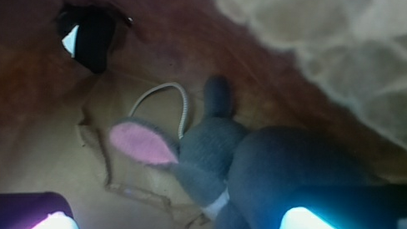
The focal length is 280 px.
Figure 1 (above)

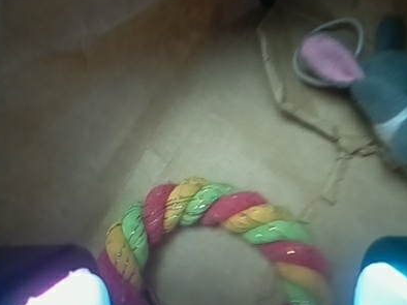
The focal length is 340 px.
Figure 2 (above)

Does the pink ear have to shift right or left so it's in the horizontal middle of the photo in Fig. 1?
right
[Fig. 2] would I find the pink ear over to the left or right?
right
